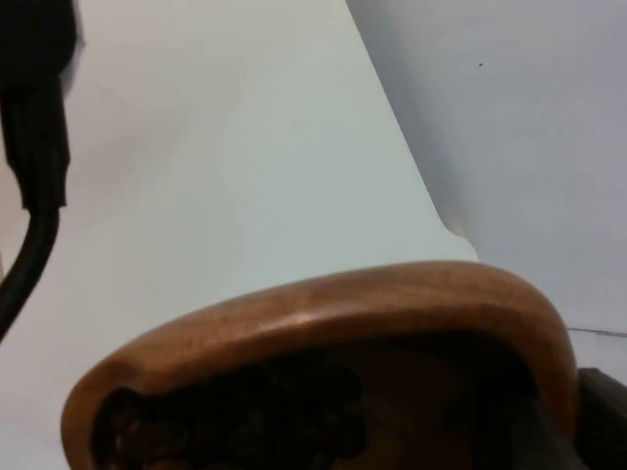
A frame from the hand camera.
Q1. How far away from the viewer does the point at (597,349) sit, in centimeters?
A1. Around 59.0 cm.

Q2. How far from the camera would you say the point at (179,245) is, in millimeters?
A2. Around 394 mm.

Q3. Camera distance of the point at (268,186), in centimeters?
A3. Around 44.5 cm.

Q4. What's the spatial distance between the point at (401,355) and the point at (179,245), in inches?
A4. Around 11.5 in.

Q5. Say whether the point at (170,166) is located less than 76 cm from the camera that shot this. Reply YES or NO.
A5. YES.

